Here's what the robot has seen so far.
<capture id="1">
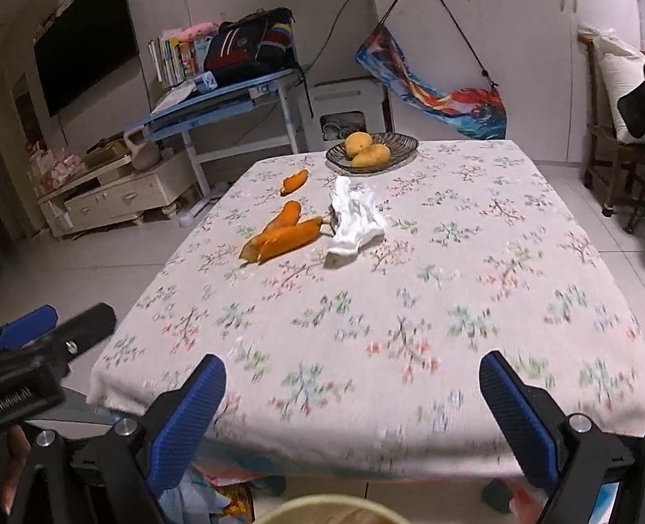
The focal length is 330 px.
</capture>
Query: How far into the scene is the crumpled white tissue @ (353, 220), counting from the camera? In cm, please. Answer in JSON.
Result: {"result_cm": 34.4}
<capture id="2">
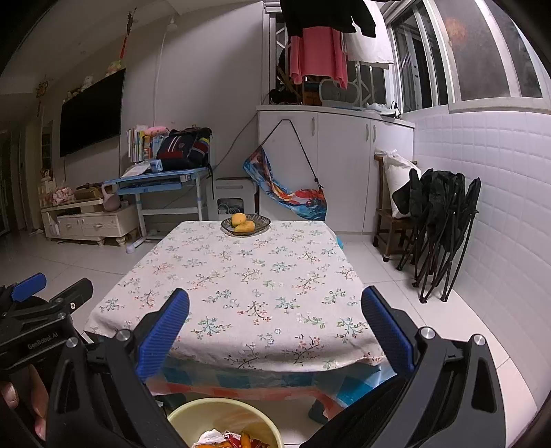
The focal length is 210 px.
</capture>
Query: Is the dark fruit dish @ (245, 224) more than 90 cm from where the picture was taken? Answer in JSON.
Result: {"result": false}
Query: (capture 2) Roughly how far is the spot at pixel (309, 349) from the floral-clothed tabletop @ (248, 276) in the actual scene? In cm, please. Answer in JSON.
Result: {"result_cm": 20.0}
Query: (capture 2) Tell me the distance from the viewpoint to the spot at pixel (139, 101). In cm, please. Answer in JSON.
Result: {"result_cm": 136.7}
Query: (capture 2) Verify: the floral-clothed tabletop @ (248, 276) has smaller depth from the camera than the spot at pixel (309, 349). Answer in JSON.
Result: {"result": false}
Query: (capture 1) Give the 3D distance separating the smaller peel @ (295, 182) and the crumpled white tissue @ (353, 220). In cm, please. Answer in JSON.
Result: {"result_cm": 16.9}
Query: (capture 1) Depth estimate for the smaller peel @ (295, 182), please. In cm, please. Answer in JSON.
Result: {"result_cm": 47.6}
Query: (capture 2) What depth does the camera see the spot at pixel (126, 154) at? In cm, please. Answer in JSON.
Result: {"result_cm": 154.0}
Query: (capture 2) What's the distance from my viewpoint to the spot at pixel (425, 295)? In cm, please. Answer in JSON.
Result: {"result_cm": 88.2}
